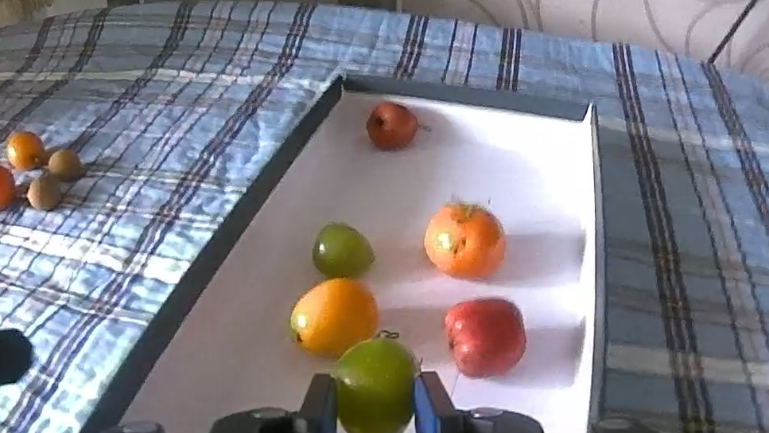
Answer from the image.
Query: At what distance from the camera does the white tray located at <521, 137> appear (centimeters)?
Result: It's roughly 37.7cm from the lens.
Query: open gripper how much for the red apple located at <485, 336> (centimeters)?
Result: Approximately 3.3cm.
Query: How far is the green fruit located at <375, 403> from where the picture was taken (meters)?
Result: 0.134m, roughly.
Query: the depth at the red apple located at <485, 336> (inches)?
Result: Depth: 9.2in.
